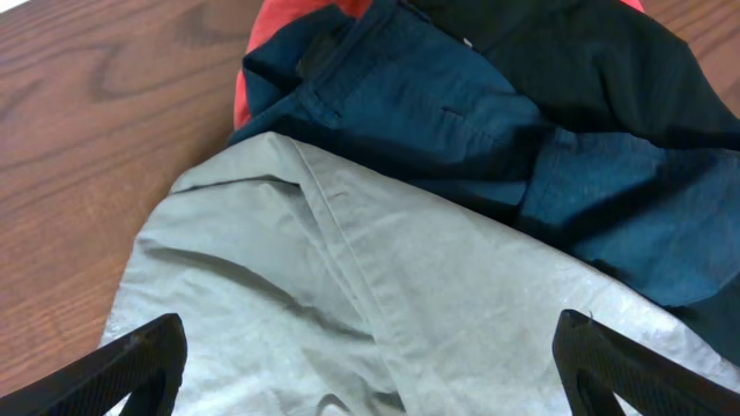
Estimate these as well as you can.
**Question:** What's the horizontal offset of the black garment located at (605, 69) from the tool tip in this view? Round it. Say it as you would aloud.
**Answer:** right: eight inches

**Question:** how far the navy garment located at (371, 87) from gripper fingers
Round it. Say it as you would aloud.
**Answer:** eight inches

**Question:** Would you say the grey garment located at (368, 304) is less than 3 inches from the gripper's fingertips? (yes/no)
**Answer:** no

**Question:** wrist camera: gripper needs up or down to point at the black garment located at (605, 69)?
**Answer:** up

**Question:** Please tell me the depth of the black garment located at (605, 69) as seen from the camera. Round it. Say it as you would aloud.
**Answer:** thirteen inches

